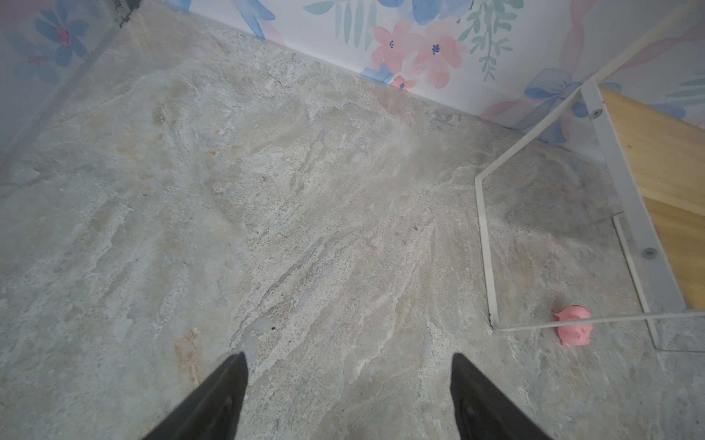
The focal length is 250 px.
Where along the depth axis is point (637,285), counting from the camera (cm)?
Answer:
38.9 cm
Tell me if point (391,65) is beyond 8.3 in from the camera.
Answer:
Yes
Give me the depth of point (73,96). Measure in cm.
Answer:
26.6 cm
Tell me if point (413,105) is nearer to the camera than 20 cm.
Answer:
No
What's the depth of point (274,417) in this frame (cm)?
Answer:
21.4 cm
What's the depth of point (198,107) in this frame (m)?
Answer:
0.300 m
